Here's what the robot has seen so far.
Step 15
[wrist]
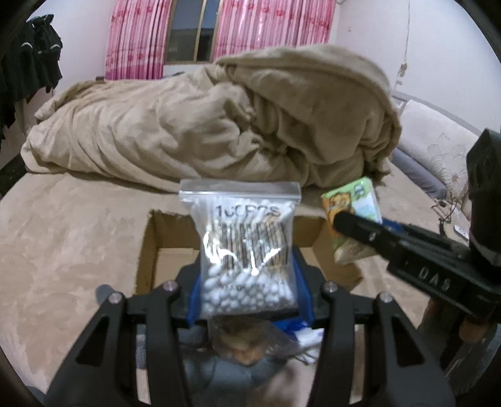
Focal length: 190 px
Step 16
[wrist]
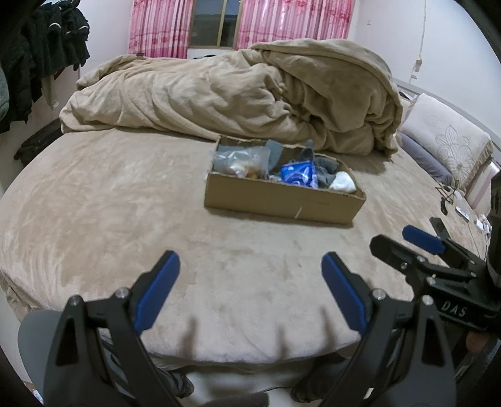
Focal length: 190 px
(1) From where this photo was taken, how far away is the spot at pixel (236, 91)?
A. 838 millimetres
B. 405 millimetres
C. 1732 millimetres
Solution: B
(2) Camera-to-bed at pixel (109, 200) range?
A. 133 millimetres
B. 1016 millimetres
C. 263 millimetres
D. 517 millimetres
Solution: C
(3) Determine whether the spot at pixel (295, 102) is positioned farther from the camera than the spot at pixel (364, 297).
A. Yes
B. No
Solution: A
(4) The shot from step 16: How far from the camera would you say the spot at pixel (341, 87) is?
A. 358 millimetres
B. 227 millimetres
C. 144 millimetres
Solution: A
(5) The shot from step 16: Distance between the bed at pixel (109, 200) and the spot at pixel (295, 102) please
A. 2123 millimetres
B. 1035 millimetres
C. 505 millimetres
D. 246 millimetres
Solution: C
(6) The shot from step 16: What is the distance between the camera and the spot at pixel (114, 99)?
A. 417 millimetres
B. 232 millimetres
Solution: A
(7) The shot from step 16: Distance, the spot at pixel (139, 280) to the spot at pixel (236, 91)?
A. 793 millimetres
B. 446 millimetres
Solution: B
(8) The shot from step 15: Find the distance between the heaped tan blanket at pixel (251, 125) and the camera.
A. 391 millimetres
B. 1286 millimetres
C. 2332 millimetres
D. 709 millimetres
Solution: A
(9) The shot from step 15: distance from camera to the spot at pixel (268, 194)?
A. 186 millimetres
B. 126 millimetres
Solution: B
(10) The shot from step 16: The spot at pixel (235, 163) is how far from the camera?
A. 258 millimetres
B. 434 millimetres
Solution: A
